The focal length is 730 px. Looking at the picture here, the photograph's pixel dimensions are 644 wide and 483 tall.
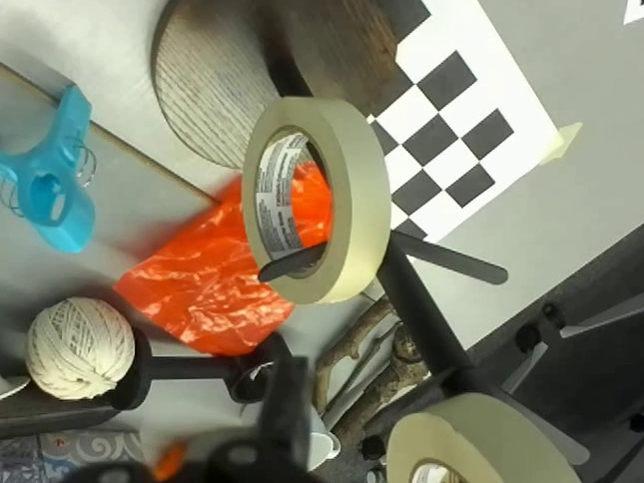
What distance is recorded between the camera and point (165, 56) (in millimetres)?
475

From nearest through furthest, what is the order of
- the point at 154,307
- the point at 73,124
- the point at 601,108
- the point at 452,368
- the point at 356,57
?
the point at 452,368 < the point at 73,124 < the point at 356,57 < the point at 154,307 < the point at 601,108

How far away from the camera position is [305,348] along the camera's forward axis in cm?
74.8

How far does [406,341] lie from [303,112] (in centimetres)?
43.4

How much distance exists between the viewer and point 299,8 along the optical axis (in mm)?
483

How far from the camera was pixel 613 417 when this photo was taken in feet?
10.299

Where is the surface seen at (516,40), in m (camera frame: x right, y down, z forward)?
(0.153, -0.157, 0.578)

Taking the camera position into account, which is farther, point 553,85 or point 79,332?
point 553,85

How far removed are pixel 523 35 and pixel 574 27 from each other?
0.152ft

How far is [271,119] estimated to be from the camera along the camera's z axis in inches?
15.76

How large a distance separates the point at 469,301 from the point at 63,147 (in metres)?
0.497

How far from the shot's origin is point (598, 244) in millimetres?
829

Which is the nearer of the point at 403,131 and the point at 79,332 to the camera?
the point at 79,332

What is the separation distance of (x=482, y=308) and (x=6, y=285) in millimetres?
499

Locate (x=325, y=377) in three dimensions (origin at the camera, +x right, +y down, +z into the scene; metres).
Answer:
(0.004, 0.142, 0.755)

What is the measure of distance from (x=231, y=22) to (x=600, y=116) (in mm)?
373

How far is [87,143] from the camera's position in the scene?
1.677 feet

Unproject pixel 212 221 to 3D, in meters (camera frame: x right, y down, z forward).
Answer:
(-0.086, -0.016, 0.582)

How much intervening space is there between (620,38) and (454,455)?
1.552ft

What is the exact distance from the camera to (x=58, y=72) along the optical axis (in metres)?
0.475

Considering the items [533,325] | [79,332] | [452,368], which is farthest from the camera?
[533,325]

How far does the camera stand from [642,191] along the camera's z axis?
78.4 centimetres

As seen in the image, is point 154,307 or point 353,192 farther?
point 154,307
